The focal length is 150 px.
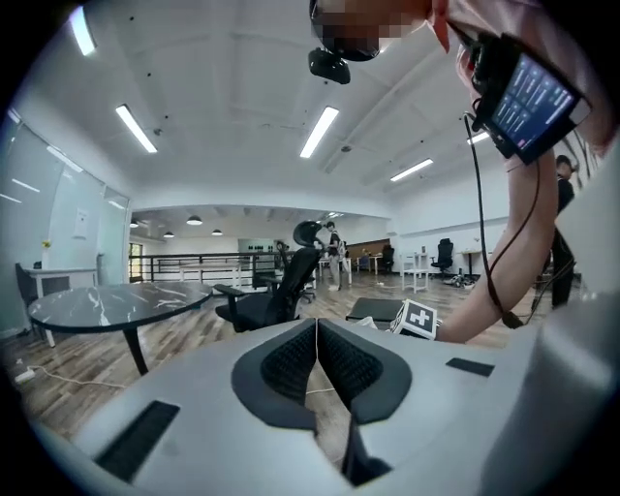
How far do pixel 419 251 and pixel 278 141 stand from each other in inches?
204.90

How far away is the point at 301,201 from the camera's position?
3.693 metres

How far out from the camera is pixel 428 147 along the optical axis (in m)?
2.575

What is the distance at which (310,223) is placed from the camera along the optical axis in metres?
0.898

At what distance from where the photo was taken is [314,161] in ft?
11.996

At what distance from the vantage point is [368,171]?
3.993 m

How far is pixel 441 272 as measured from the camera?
3.434 m

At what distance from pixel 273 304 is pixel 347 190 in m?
4.215

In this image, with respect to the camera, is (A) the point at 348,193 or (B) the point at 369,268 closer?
(A) the point at 348,193

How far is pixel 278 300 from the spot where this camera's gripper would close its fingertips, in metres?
0.804

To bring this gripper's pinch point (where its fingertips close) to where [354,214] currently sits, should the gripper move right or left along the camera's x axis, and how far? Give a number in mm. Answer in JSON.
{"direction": "right", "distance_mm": 1272}

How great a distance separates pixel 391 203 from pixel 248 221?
5154mm

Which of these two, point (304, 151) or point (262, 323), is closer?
point (262, 323)

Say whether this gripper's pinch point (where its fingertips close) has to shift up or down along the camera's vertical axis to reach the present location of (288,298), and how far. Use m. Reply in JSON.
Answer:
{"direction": "down", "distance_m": 0.301}

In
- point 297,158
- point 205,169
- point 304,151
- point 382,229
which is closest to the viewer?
point 304,151

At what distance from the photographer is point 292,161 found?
3.633m

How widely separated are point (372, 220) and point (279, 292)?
558.9 centimetres

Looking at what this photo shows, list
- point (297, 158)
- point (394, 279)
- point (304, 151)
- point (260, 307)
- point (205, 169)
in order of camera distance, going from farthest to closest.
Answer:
point (394, 279)
point (297, 158)
point (205, 169)
point (304, 151)
point (260, 307)

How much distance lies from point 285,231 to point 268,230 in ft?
1.853

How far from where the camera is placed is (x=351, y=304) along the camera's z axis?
2279 millimetres

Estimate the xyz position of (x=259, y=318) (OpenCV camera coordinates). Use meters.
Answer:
(-0.356, 0.468, 0.876)

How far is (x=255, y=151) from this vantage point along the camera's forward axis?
10.329 ft

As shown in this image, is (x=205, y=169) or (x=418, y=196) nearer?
(x=205, y=169)

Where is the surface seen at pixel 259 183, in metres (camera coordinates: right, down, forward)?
(-1.325, -1.570, 3.295)

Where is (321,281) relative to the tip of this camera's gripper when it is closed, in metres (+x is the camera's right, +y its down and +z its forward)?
(0.246, 1.036, 4.480)

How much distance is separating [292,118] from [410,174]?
360.2 centimetres

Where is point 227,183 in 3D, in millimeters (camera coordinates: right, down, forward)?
(-2032, -1513, 3002)
